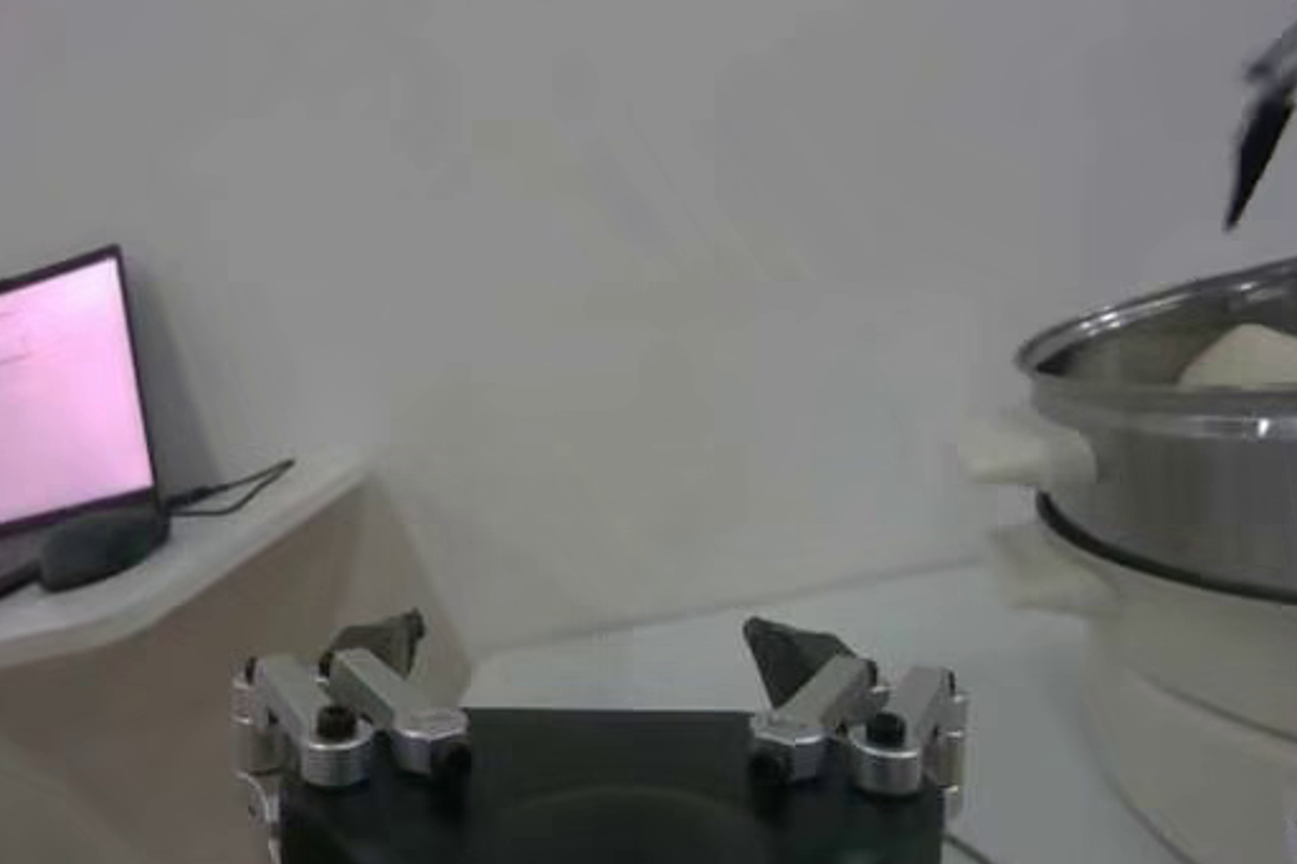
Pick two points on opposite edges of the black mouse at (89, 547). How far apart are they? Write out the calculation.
Physical size ≈ 9.4 cm
Opposite edges: (41, 567), (166, 517)
Size in pixels = √((166 − 41)² + (567 − 517)²) = 135 px
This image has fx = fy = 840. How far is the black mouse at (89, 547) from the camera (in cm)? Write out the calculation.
Distance from the camera = focal length × physical size / size in pixels = 840 × 9.4 / 135 = 58.5 cm
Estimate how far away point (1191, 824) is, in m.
0.343
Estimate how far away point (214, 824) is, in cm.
89.7
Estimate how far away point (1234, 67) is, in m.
0.589
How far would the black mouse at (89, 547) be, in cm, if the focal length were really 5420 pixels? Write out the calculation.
Distance from the camera = focal length × physical size / size in pixels = 5420 × 9.4 / 135 = 377.4 cm
